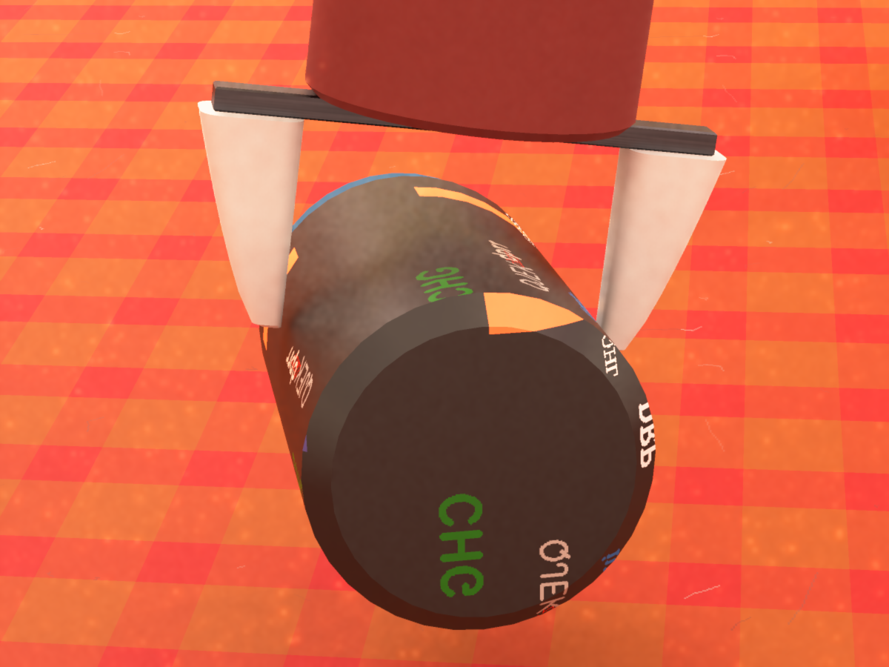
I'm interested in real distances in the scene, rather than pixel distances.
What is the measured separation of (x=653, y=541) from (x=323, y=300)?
167mm

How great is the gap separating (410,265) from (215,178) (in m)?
0.053

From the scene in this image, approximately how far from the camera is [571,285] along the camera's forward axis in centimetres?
76.7

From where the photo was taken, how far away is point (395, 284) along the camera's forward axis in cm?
47.7

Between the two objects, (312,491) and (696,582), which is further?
(696,582)

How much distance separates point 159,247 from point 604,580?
280mm

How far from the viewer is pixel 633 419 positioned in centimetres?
46.8

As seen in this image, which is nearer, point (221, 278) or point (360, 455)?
point (360, 455)

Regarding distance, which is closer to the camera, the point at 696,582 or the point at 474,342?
the point at 474,342

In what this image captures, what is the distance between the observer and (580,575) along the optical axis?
0.476 m

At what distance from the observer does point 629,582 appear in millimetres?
603

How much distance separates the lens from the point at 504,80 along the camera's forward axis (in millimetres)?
469

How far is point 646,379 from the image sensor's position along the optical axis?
27.75 inches

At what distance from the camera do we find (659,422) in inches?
26.79

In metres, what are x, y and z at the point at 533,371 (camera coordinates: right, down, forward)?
(0.020, 0.008, 0.460)

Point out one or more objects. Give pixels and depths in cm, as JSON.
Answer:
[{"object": "jar", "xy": [452, 407], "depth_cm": 45.9}]

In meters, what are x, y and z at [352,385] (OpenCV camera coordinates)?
(-0.020, 0.011, 0.456)

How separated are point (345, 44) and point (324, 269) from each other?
0.063m
